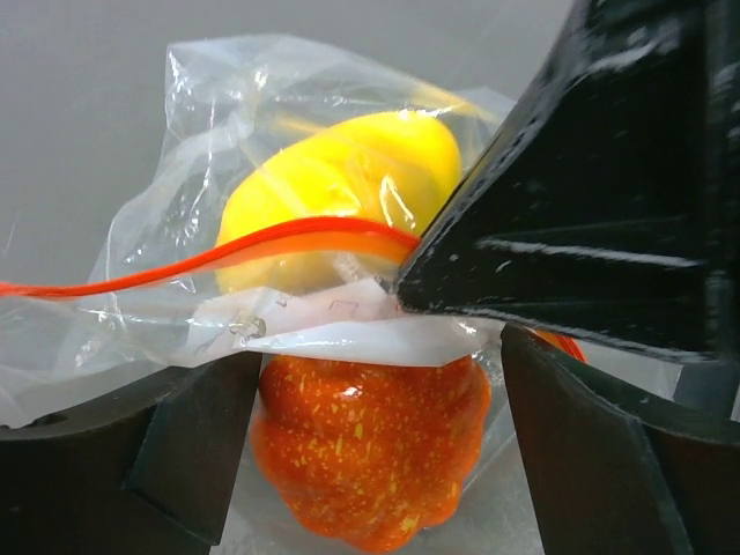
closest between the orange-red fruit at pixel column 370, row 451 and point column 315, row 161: orange-red fruit at pixel column 370, row 451
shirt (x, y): Can't see any shirt.
